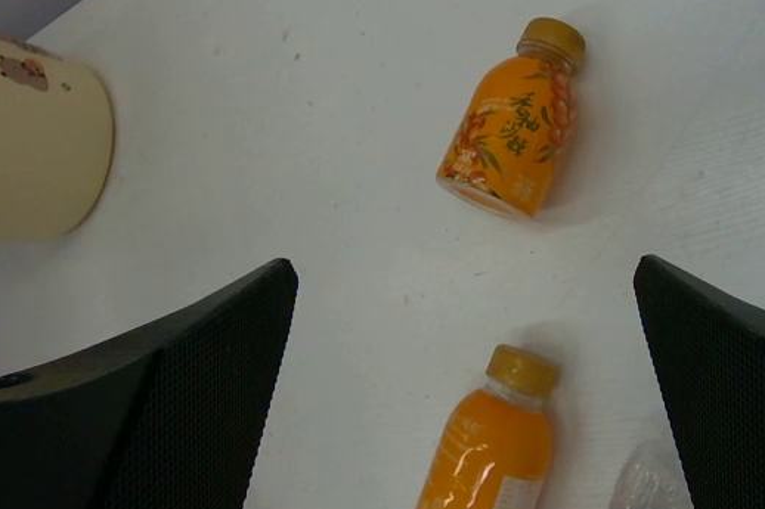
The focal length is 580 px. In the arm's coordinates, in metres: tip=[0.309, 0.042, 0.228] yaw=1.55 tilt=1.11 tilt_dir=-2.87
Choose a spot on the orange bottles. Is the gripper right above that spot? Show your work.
Orange bottles: at (488, 458)
Spot straight below the gripper: (657, 267)
Gap right in the picture ≈ -0.082 m
Gap up in the picture ≈ -0.102 m
Picture right, in the arm's axes = (cos(yaw), sin(yaw)) = (cos(1.55), sin(1.55)) = (0.021, 1.000)
Picture up, in the arm's axes = (-sin(yaw), cos(yaw)) = (-1.000, 0.021)
Move = gap right × picture right + gap up × picture up = -0.082 × (0.021, 1.000) + (-0.102) × (-1.000, 0.021) = (0.100, -0.084) m
New position = tip + move = (0.309, 0.042) + (0.100, -0.084) = (0.409, -0.042) m
Length of the move = √(0.100² + (-0.084)²) = 0.131 m
Lined up (within 0.02 m)? 0.131 ≥ 0.02, so no
